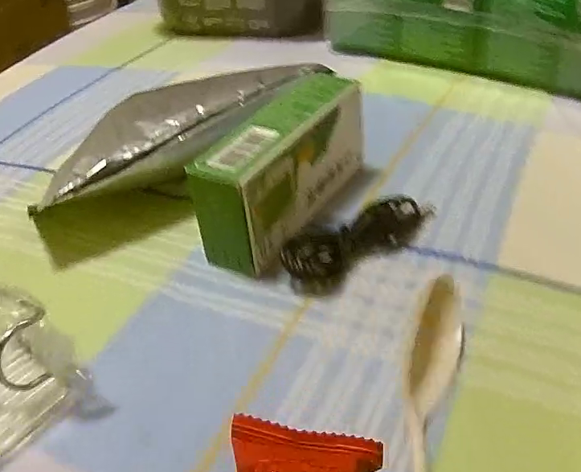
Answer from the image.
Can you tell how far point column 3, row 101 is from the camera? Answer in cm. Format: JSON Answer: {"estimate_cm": 49.8}
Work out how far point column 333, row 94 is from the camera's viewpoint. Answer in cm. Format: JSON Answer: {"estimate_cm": 31.0}
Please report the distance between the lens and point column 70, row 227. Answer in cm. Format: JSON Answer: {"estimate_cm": 32.7}
